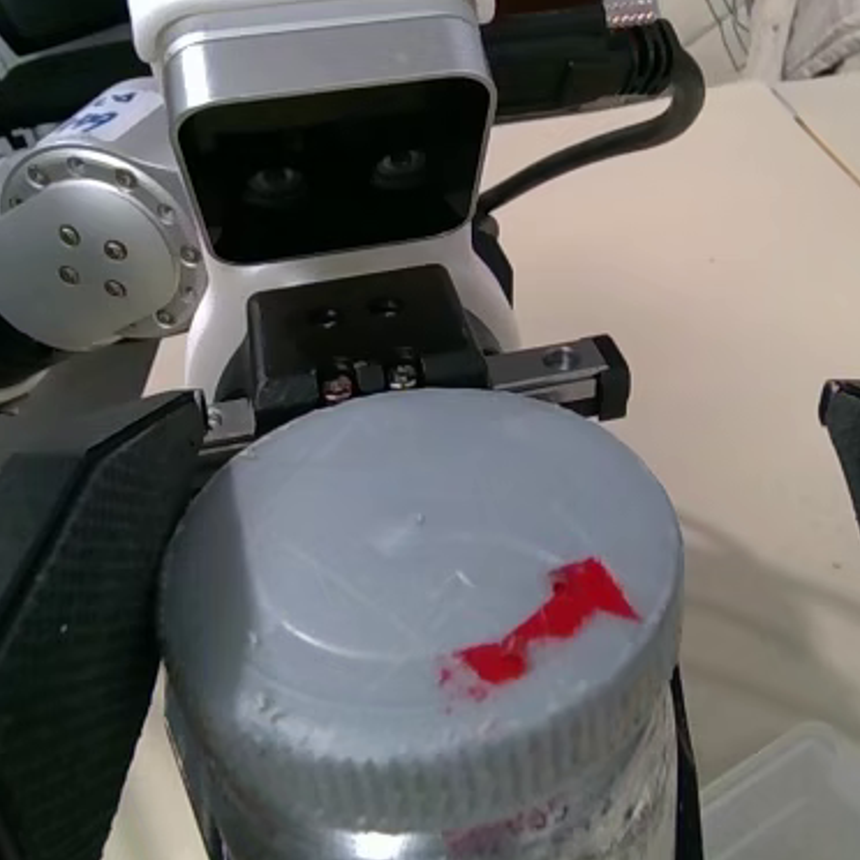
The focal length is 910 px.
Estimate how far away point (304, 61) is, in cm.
11.2
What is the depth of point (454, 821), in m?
0.07
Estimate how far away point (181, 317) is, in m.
0.25
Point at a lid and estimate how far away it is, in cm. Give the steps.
Pixel: (424, 590)
Edges: (162, 610), (678, 610)
Size in the image = 678 - 162 = 516 px
Real size ≈ 4.5 cm
Distance from the camera = focal length * real size / size in the image = 910 * 4.5 / 516 = 7.9 cm
